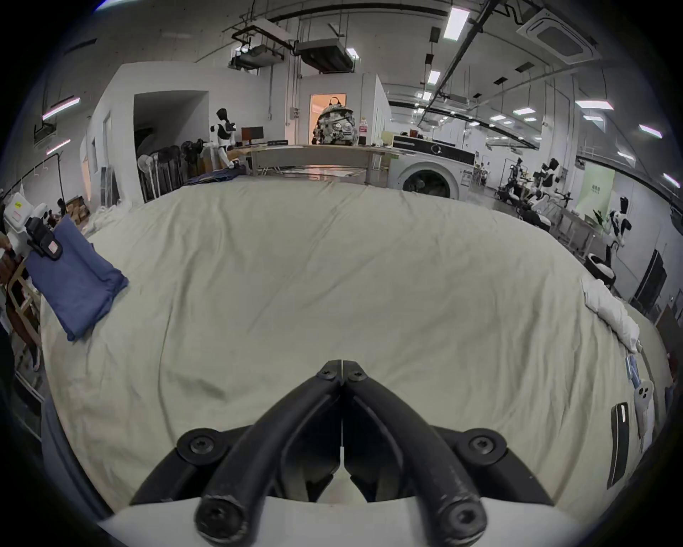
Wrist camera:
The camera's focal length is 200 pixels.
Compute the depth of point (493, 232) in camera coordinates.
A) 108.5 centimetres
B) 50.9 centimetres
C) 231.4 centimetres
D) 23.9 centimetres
B
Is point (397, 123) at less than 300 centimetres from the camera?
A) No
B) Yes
A
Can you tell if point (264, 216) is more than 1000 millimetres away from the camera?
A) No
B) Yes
A
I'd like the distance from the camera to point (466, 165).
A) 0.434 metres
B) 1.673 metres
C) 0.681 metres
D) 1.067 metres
D
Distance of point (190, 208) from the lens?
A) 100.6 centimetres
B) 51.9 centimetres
B
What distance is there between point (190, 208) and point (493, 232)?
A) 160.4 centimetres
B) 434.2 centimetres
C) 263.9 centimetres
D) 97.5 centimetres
D
